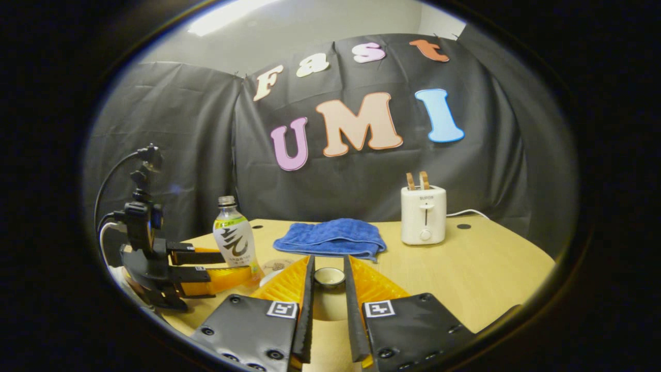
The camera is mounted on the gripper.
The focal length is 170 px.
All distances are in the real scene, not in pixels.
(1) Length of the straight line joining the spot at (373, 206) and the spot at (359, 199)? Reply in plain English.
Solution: The segment joining the spot at (373, 206) and the spot at (359, 199) has a length of 7.5 centimeters.
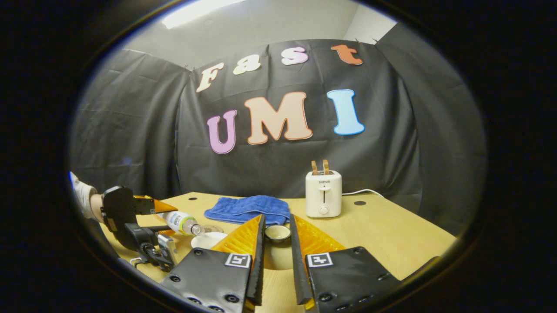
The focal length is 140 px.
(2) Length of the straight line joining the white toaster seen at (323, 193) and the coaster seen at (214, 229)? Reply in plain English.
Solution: The segment joining the white toaster seen at (323, 193) and the coaster seen at (214, 229) has a length of 37.0 centimeters.
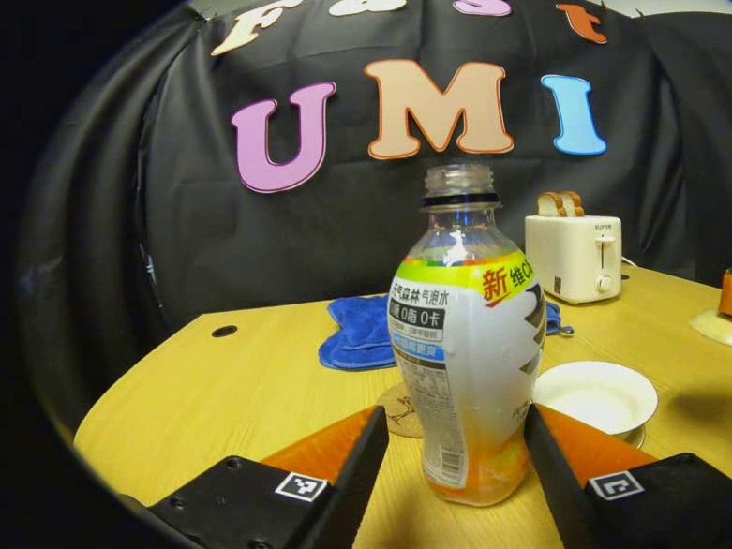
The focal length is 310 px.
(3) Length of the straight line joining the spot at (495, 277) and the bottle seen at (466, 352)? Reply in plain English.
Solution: The segment joining the spot at (495, 277) and the bottle seen at (466, 352) has a length of 2.9 centimeters.
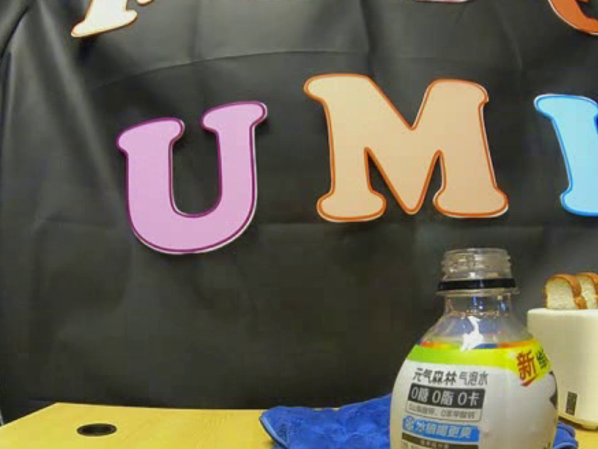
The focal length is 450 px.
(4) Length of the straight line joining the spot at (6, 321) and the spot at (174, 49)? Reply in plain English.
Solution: The segment joining the spot at (6, 321) and the spot at (174, 49) has a length of 68.3 centimeters.
